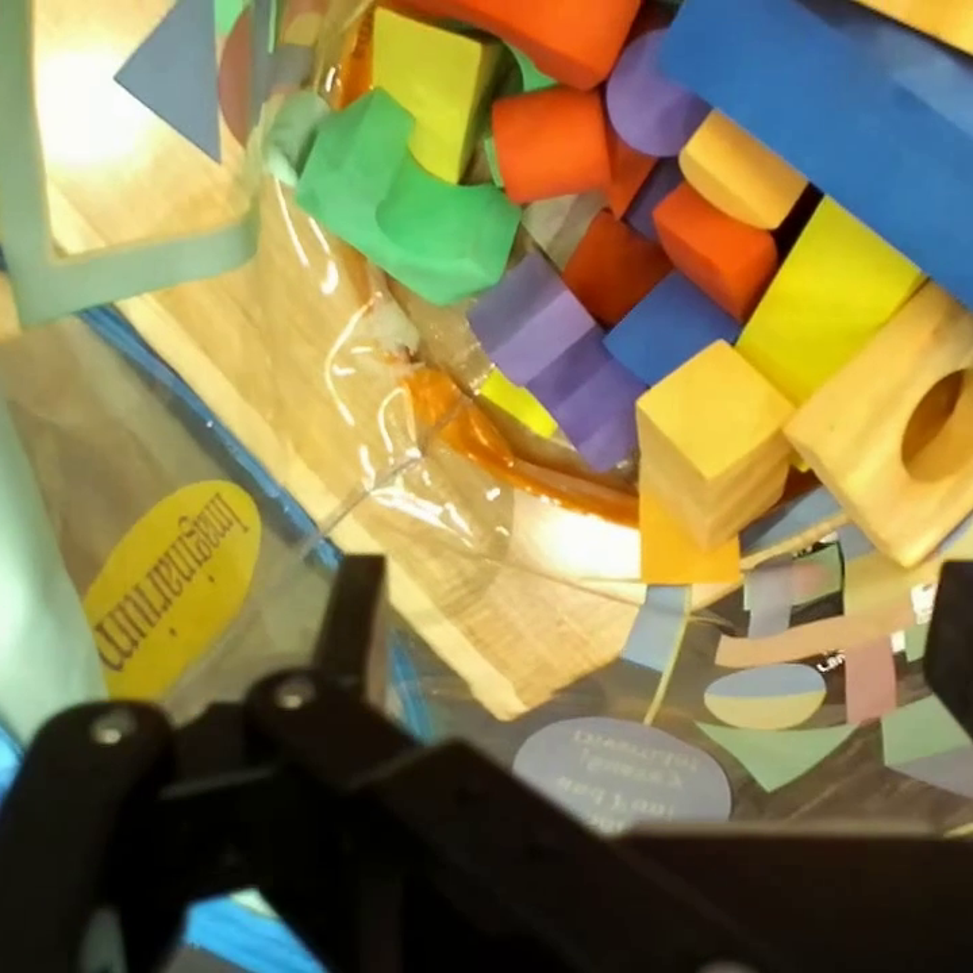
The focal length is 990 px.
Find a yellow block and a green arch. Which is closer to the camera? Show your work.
Yellow block: at (830, 299), depth ≈ 30.3 cm
Green arch: at (426, 230), depth ≈ 37.4 cm
Compare the depths: 30.3 < 37.4
Closer to the camera: yellow block
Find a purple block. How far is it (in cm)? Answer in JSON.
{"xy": [546, 338], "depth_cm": 35.2}
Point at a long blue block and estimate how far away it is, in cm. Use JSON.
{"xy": [965, 189], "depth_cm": 25.1}
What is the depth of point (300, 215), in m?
0.419
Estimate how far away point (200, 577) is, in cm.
38.3
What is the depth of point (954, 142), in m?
0.247
